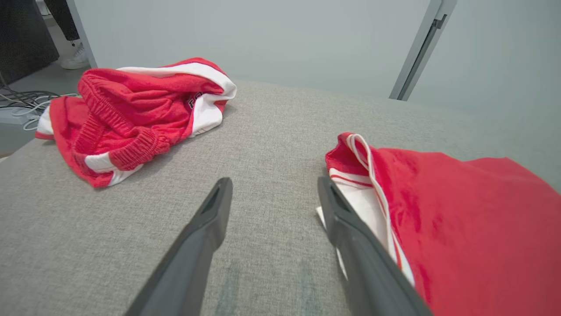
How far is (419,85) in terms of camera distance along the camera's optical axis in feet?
2.207

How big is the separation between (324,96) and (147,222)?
321 millimetres

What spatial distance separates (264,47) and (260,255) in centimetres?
62.8

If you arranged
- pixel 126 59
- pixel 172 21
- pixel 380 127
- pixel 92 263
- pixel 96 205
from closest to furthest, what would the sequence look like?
1. pixel 92 263
2. pixel 96 205
3. pixel 380 127
4. pixel 172 21
5. pixel 126 59

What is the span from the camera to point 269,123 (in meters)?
0.276

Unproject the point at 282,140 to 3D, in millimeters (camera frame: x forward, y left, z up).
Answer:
(249, -2, 33)

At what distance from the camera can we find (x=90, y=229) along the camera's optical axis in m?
0.156

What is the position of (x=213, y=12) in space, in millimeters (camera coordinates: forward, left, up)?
(570, 184, 426)

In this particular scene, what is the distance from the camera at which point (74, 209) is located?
0.167 meters

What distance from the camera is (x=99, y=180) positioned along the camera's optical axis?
177mm

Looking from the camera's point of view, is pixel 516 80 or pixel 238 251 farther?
pixel 516 80

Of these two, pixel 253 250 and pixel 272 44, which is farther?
pixel 272 44

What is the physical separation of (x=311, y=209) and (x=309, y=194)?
0.053 feet

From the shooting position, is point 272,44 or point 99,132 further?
point 272,44

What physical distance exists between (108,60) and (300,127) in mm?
757

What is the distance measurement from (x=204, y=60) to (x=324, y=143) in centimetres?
17.2

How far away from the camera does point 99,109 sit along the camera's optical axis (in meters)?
0.195

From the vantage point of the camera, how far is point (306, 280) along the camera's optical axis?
0.145 m

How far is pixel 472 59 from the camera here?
1.982 feet

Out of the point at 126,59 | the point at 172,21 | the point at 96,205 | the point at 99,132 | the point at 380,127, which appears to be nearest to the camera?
the point at 96,205

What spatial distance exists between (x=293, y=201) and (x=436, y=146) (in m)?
0.222

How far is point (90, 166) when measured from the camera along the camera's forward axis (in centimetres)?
17.1

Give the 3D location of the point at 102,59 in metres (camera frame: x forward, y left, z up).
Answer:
(0.662, 0.574, 0.349)
